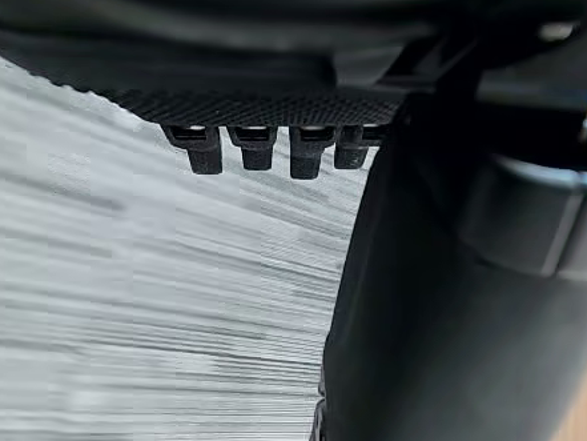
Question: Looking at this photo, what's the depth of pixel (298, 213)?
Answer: It's about 78.4 centimetres away.

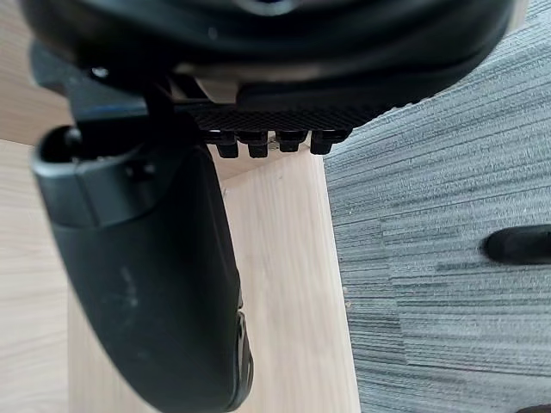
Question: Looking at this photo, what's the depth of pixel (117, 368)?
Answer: It's about 6.7 centimetres away.

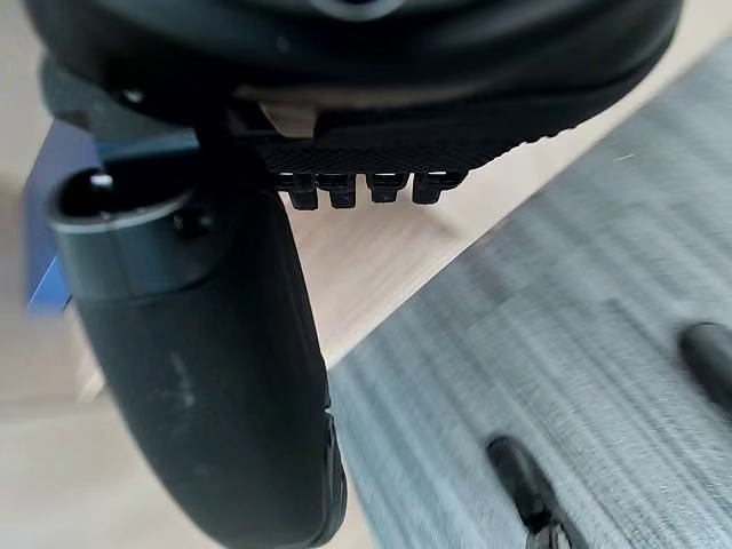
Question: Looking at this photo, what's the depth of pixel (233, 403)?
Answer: It's about 6.0 centimetres away.

